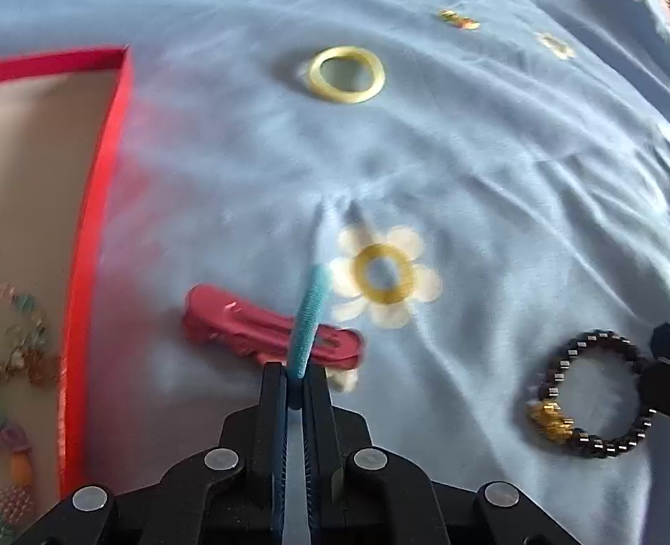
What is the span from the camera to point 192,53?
0.202m

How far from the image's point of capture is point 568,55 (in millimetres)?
321

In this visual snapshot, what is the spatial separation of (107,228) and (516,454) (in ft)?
0.571

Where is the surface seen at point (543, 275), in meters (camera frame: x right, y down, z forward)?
(0.095, 0.002, 0.176)

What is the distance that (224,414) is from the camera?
0.404 ft

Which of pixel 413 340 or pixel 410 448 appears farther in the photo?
pixel 413 340

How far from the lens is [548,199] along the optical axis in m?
0.204

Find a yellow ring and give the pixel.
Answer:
(346, 74)

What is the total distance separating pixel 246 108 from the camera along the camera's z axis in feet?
0.636

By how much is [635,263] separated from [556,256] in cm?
5.8

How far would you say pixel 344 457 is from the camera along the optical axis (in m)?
0.082

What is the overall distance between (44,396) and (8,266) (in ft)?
0.185

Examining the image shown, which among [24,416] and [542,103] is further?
[542,103]

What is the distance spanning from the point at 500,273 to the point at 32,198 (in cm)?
20.4

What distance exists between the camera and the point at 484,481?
12.1 centimetres

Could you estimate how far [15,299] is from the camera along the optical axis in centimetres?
12.3

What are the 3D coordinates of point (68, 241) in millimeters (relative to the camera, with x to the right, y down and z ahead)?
(-102, -12, 141)

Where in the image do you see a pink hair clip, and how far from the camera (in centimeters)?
[257,329], 13.3 centimeters

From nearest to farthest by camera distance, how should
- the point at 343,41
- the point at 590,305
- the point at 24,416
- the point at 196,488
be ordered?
the point at 196,488, the point at 24,416, the point at 590,305, the point at 343,41

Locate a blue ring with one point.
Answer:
(311, 312)
